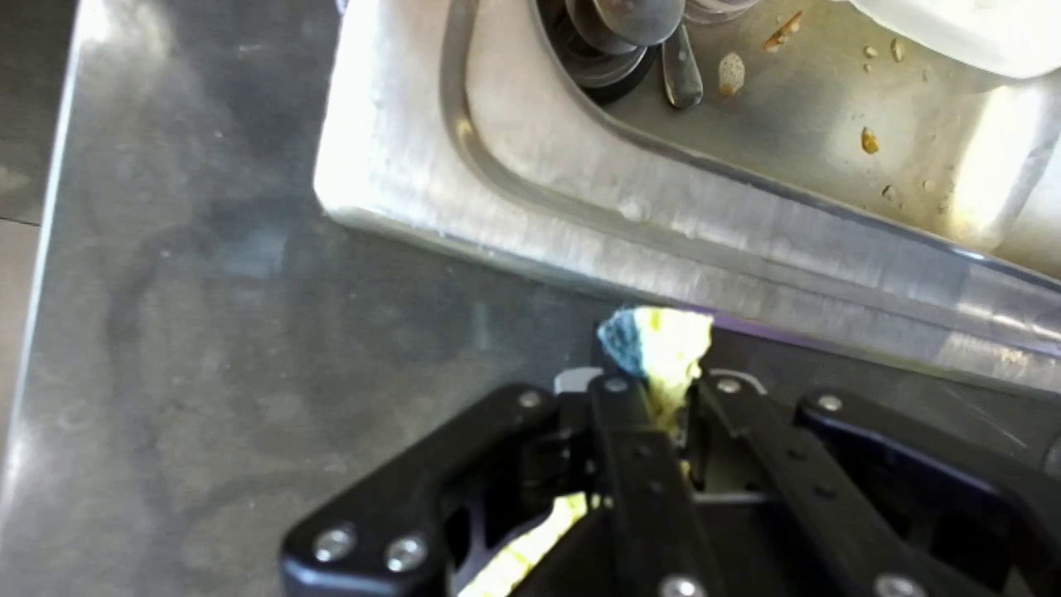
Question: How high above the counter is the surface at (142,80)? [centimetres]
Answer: It's 0.0 centimetres up.

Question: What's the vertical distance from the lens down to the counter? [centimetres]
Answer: The camera is at 15.4 centimetres.

